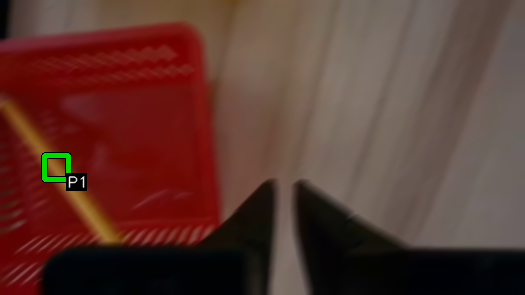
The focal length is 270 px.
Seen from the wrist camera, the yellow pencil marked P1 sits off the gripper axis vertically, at 0.7 centimetres up.
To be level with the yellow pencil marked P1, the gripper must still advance 1.3 centimetres.
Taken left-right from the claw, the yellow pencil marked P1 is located 10.5 centimetres to the left.
